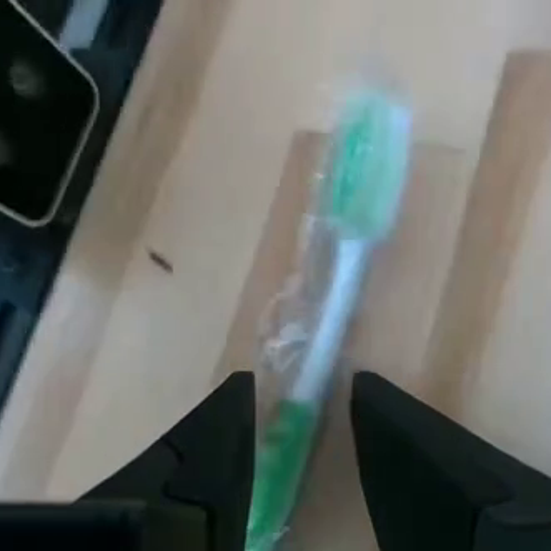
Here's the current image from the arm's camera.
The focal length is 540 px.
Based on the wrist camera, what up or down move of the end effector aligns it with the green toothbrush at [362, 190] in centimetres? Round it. 4 cm up
